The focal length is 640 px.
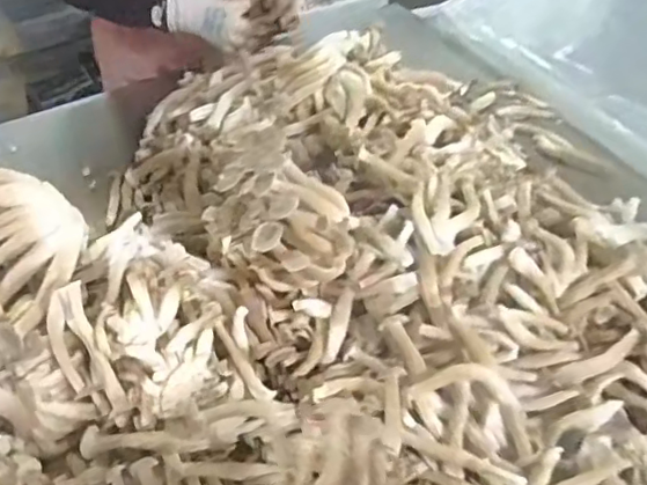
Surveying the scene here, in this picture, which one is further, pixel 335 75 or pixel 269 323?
pixel 335 75

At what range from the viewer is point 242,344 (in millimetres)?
697

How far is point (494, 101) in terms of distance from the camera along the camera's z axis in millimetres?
1168

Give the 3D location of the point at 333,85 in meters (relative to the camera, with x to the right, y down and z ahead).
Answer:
(0.008, -0.211, 0.939)

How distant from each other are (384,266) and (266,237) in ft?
0.49

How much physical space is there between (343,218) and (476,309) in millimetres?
184

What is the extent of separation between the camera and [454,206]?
32.07 inches

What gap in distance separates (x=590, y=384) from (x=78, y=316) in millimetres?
561

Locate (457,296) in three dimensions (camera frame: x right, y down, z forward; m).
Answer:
(0.145, 0.064, 0.761)

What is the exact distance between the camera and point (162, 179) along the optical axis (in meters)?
0.98

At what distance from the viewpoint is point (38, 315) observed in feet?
2.03

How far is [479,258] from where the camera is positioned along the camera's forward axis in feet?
2.44

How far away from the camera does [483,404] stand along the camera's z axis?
0.71 metres

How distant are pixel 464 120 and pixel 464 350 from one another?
37.5cm

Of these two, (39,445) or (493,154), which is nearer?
(39,445)

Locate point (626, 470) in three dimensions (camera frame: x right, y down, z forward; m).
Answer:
(0.304, 0.236, 0.703)

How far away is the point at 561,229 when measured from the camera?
80.9cm

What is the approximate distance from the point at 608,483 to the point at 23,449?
1.955ft

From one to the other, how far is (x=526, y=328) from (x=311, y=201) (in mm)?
270

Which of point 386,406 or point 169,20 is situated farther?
point 169,20

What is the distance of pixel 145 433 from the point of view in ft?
2.05

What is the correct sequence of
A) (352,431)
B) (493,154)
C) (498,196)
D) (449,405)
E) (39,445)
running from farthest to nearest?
(493,154)
(498,196)
(449,405)
(39,445)
(352,431)

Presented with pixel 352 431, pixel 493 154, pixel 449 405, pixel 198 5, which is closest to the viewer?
pixel 352 431
